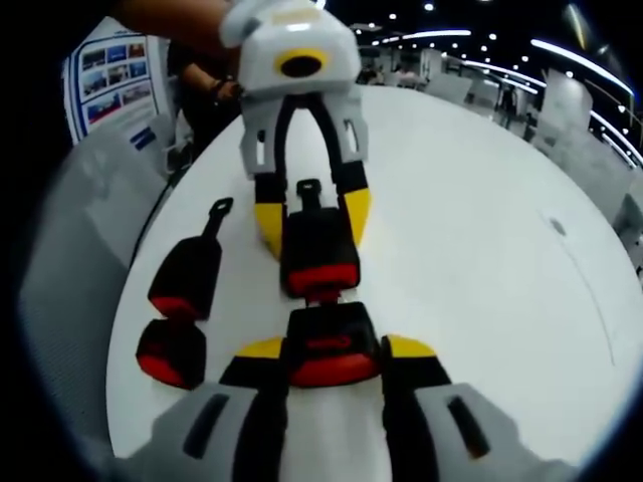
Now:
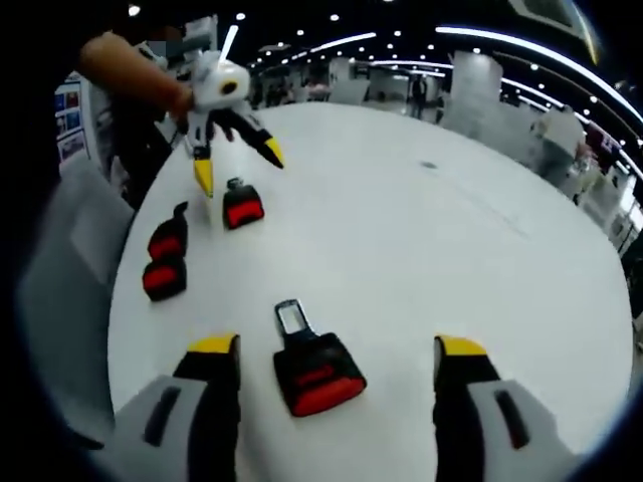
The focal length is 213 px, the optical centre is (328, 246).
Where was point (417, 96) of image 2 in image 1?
[508, 107]
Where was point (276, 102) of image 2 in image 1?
[364, 82]
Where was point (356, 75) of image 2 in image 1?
[447, 71]
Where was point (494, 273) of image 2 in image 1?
out of view
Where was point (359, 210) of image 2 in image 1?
[496, 309]
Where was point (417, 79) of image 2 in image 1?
[509, 90]
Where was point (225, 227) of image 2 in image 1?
[281, 286]
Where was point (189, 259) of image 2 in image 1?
[212, 334]
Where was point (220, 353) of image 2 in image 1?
on the gripper
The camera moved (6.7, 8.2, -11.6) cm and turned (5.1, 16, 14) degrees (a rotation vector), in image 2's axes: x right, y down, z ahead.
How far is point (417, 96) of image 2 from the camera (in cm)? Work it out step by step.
Same point in image 1: (508, 107)
Lens distortion: too large to triangulate
Depth by eye ≈ 389.2 cm
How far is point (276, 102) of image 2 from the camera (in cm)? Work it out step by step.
Same point in image 1: (364, 82)
Lens distortion: too large to triangulate
Depth by eye ≈ 402.6 cm
